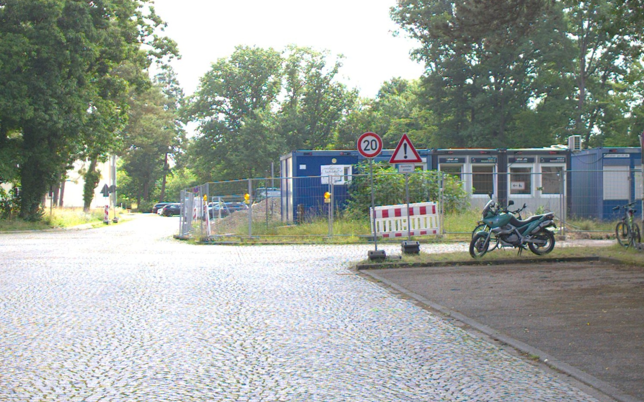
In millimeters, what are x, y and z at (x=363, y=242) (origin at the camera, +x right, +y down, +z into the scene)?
(1244, 1233, 44935)

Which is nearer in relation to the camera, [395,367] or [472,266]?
[395,367]

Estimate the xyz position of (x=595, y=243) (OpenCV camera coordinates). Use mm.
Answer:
(7539, 1177, 41684)

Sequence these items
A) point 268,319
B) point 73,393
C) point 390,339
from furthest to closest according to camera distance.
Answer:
point 268,319
point 390,339
point 73,393

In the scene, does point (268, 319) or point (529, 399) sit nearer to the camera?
point (529, 399)

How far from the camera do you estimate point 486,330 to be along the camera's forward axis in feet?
61.7

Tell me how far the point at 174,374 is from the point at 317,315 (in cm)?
729

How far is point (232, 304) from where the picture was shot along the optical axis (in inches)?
872

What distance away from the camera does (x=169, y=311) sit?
20.4 m

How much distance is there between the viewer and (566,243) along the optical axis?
4205 cm

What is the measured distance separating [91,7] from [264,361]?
67.5 meters

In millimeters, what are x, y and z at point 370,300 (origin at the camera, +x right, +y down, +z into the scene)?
(769, 1573, 23872)

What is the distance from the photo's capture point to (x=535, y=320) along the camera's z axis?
19389mm

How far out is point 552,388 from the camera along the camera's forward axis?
12.8 metres

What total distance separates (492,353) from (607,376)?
84.8 inches

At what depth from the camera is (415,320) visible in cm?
1993

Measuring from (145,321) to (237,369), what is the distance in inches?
205

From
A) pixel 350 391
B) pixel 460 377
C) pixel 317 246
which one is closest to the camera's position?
pixel 350 391

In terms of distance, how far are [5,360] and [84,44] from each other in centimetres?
6726

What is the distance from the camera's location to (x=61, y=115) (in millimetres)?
79699

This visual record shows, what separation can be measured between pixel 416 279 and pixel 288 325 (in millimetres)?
10948

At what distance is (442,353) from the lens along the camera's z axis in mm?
15617
